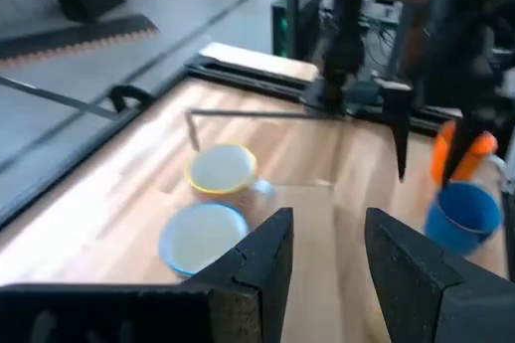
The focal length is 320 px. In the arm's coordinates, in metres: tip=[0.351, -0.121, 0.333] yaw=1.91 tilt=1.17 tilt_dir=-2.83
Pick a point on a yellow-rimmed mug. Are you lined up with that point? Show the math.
Yellow-rimmed mug: pixel (224, 179)
Where the gripper would land if lowered straight down: below the image
Error right in the image ~ -0.092 m
Error up in the image ~ 0.201 m
Image right, in the arm's axes = (cos(yaw), sin(yaw)) = (cos(1.91), sin(1.91)) = (-0.333, 0.943)
Image up, in the arm's axes = (-sin(yaw), cos(yaw)) = (-0.943, -0.333)
Move = error right * image right + error up * image up = -0.092 * (-0.333, 0.943) + 0.201 * (-0.943, -0.333) = (-0.159, -0.154) m
New position = tip + move = (0.351, -0.121) + (-0.159, -0.154) = (0.192, -0.275) m
Distance to move = sqrt((-0.159)**2 + (-0.154)**2) = 0.221 m
Lined up (within 0.02 m)? 0.221 >= 0.02, so no
